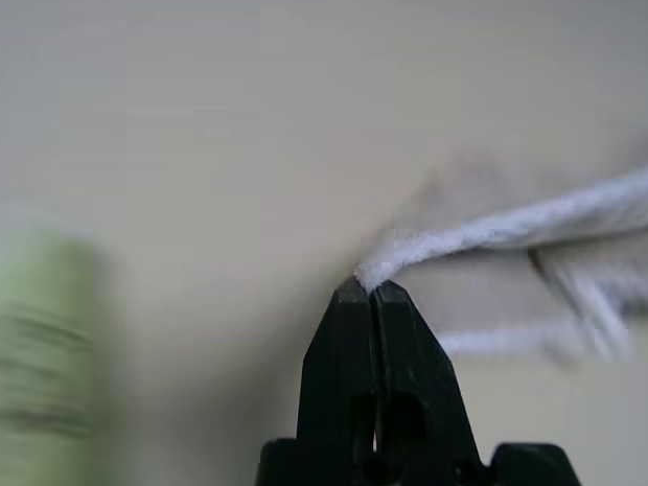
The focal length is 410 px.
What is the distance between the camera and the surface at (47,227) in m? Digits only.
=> 0.219
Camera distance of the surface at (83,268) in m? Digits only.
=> 0.210
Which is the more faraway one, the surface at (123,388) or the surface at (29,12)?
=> surface at (29,12)
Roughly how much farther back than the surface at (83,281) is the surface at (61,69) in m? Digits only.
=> 0.089
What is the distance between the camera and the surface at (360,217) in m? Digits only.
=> 0.268
